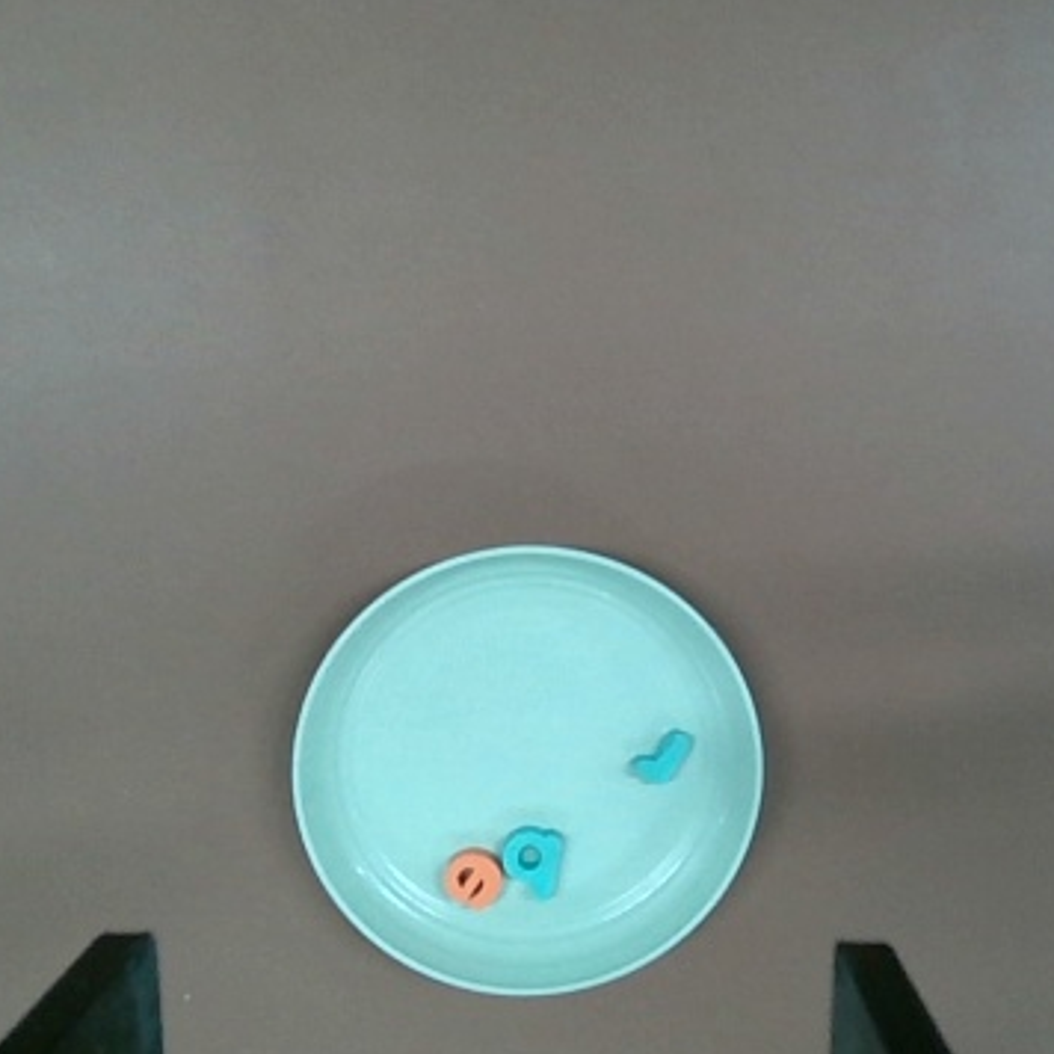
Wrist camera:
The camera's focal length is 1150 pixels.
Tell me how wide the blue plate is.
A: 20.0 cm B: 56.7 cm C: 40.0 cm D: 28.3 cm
A
